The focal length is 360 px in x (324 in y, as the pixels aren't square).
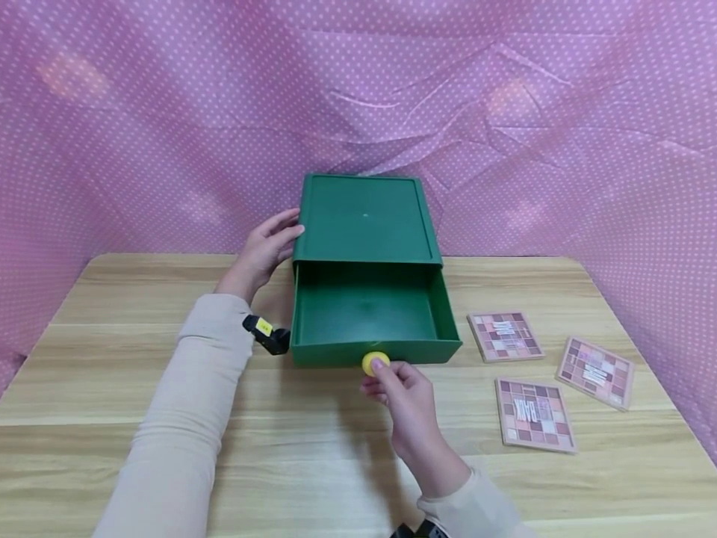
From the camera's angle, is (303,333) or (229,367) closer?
(229,367)

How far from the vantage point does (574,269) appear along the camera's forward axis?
0.745 m

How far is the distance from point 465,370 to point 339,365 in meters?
0.207

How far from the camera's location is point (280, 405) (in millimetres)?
524

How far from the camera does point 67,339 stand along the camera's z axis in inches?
22.60

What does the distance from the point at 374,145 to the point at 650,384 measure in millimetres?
611

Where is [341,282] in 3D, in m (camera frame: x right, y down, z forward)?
(-0.023, 0.020, 0.490)

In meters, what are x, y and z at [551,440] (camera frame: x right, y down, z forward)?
(0.275, 0.272, 0.510)

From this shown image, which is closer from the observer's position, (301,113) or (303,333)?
(303,333)

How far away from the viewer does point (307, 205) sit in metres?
0.505

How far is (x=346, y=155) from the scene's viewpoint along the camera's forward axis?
56.4cm

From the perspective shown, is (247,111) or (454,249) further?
(454,249)

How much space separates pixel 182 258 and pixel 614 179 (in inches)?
32.20

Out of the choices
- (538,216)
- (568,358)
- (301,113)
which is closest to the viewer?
(301,113)

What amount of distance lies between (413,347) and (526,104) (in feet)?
1.425

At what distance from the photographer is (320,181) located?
544mm

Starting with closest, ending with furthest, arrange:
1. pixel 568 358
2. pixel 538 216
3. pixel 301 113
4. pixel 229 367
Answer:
1. pixel 229 367
2. pixel 301 113
3. pixel 568 358
4. pixel 538 216

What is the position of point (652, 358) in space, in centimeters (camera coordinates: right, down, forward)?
(53.1, 17.8, 64.5)

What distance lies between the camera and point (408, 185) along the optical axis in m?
0.557

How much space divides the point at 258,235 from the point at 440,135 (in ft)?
1.092

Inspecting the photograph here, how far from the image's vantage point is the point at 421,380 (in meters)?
0.380

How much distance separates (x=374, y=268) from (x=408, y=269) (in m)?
0.046

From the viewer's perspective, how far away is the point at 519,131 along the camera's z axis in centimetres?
56.5
